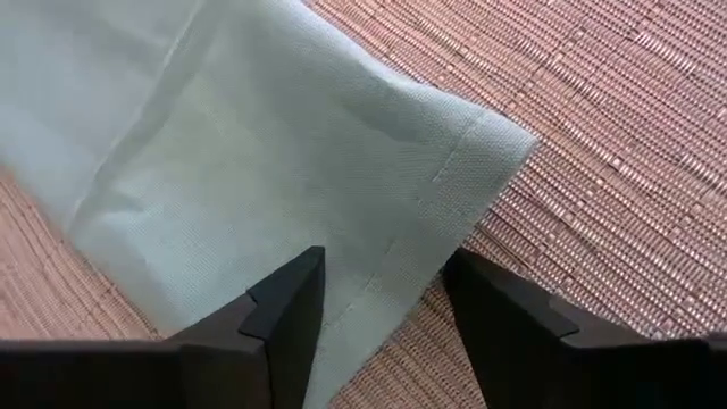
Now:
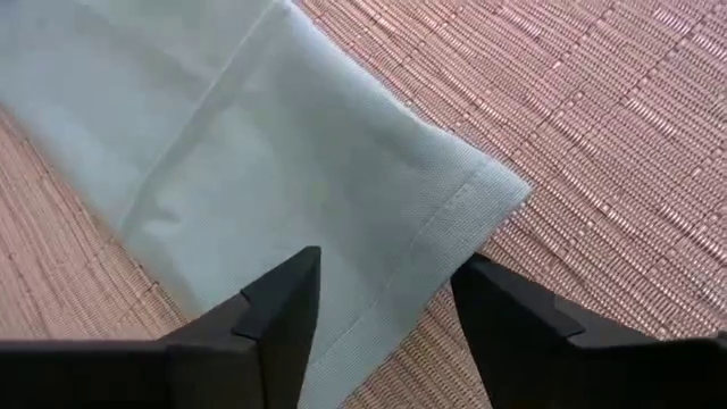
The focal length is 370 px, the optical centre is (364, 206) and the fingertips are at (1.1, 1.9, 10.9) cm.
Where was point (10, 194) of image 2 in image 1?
out of view
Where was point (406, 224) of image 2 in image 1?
[393, 200]
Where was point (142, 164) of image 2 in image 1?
[95, 151]
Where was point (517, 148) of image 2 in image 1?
[510, 100]
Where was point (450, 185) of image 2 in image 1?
[439, 151]
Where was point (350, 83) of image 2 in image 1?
[319, 44]
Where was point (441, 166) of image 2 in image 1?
[426, 129]
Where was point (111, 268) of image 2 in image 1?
[66, 270]
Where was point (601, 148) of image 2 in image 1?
[608, 93]
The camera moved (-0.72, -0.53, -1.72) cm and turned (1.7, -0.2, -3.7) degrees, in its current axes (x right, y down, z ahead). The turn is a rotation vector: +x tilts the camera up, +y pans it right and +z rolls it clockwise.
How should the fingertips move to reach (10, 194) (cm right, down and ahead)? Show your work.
Same point in image 1: out of view, so can't triangulate
Estimated depth ≈ 18.2 cm
Right of the camera ≈ -17.6 cm
Down from the camera ≈ -0.6 cm
From the fingertips = (right, down, depth) - fingertips = (-17.6, -0.6, 18.2) - (1.1, 1.9, 10.9) = (-18.7, -2.5, 7.3) cm
Would the fingertips close on that exact spot? no
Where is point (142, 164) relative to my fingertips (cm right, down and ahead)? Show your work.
Same point in image 1: (95, 151)
Lens distortion: small
Without the rotation = (95, 151) rotated by (-1.7, 0.2, 3.7) degrees = (102, 145)
Parallax in x = 102 - 142 = -40 px
Pixels from centre = 102 - 364 = -262 px
Depth = (focal length · move right - pixels from centre · move ahead) / parallax = (370 · (-0.72) - (-262) · (-1.72)) / (-40) = (-266.4 - 450.64) / (-40) = -717.04 / (-40) = 17.9 cm
Right of the camera = (x - centre x) · depth / focal length = (142 - 364) · 17.9 / 370 = -10.7 cm
Down from the camera = (y - centre y) · depth / focal length = (164 - 206) · 17.9 / 370 = -2.0 cm
From the fingertips = (right, down, depth) - fingertips = (-10.7, -2.0, 17.9) - (1.1, 1.9, 10.9) = (-11.8, -3.9, 7.0) cm
Would the fingertips close on that exact spot? no
